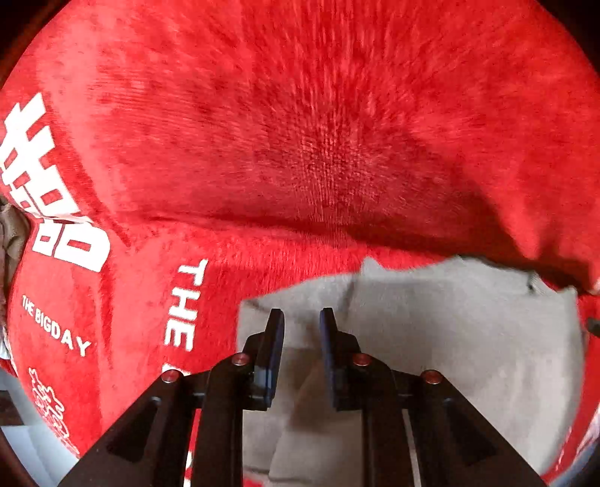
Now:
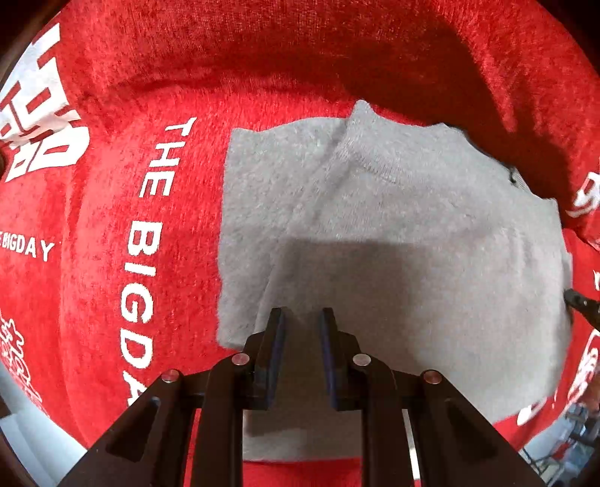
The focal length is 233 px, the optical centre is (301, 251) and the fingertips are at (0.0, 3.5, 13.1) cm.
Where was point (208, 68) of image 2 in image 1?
[210, 217]
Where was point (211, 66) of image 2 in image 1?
[213, 216]
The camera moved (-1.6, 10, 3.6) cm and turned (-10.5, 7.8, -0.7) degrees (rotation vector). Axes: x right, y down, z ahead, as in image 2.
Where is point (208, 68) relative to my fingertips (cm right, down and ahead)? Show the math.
Same point in image 1: (210, 217)
Lens distortion: too large to triangulate
Depth by eye ≈ 17.0 cm
Right of the camera ≈ -9.6 cm
Down from the camera ≈ -18.9 cm
From the fingertips = (right, down, depth) - fingertips = (-9.6, -18.9, 17.0) - (0.0, 3.5, 13.1) = (-9.6, -22.4, 3.9) cm
Between the fingers? no
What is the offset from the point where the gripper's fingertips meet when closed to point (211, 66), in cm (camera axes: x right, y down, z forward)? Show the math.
Same point in image 1: (213, 216)
Lens distortion: too large to triangulate
Depth by eye ≈ 16.8 cm
Right of the camera ≈ -9.2 cm
Down from the camera ≈ -18.9 cm
From the fingertips = (right, down, depth) - fingertips = (-9.2, -18.9, 16.8) - (0.0, 3.5, 13.1) = (-9.2, -22.4, 3.7) cm
Between the fingers? no
